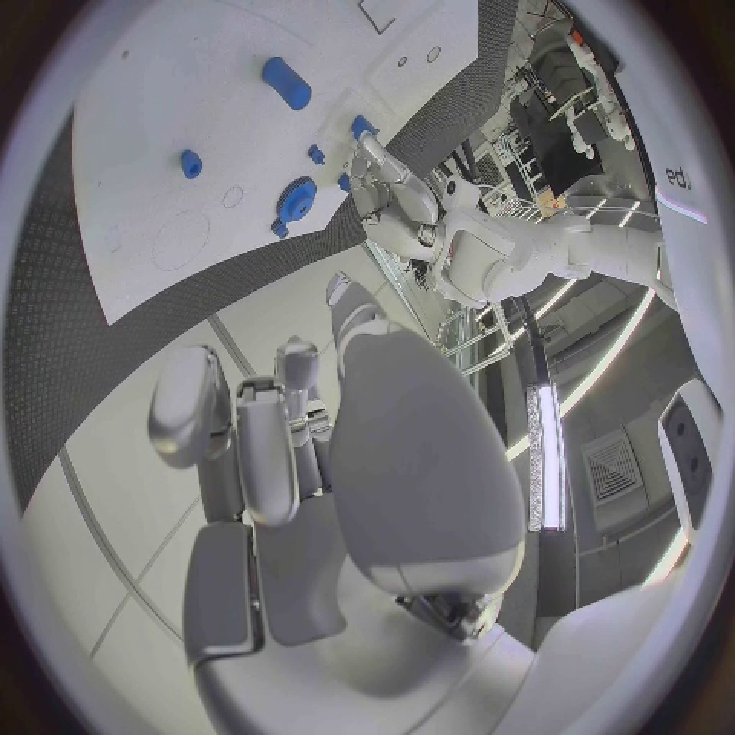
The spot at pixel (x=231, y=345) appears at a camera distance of 93.1 cm.
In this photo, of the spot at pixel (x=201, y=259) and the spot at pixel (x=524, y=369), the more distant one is the spot at pixel (x=524, y=369).
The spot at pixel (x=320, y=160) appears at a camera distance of 19.1 cm.
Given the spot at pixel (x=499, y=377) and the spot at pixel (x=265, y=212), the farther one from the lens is the spot at pixel (x=499, y=377).
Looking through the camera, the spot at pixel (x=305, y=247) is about 42.6 cm away.
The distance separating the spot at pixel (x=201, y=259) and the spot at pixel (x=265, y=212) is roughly 9.6 cm.
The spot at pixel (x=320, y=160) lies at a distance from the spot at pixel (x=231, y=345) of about 96.1 cm.
